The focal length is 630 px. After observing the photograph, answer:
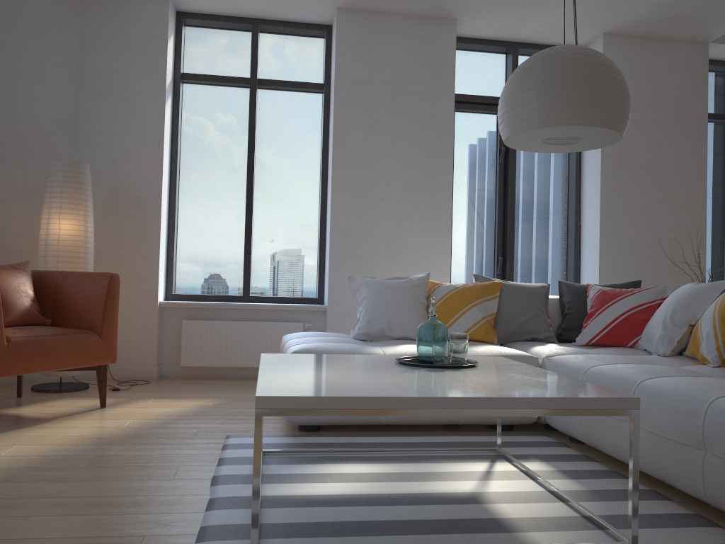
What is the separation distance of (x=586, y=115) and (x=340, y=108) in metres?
2.70

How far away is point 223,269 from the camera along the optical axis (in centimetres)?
533

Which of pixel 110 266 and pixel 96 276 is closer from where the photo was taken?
pixel 96 276

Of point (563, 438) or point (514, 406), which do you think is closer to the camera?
point (514, 406)

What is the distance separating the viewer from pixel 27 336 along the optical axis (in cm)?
320

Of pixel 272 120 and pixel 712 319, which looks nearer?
pixel 712 319

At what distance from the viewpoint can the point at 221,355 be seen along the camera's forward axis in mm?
4895

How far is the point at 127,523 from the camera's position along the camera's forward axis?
1910mm

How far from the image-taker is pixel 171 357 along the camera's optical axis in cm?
494

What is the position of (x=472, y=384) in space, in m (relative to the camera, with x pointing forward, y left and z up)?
(1.97, -0.35, -0.35)

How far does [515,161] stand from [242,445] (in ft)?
12.4

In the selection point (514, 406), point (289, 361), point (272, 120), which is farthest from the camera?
point (272, 120)

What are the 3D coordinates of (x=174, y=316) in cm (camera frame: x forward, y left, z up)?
(495, 148, -35)

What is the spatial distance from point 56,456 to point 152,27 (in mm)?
3474

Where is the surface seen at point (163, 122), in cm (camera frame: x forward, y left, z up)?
(483, 153, 115)

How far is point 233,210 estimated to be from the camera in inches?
211

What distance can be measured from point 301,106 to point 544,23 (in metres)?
2.15

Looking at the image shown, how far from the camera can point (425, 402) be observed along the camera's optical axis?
67.3 inches

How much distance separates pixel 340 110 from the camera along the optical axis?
5041mm

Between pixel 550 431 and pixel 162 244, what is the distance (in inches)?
125

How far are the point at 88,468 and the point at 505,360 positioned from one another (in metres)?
1.76

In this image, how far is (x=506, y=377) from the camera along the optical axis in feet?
7.04

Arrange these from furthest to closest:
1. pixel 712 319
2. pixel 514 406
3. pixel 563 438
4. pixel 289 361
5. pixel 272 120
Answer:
pixel 272 120 > pixel 563 438 > pixel 712 319 > pixel 289 361 > pixel 514 406
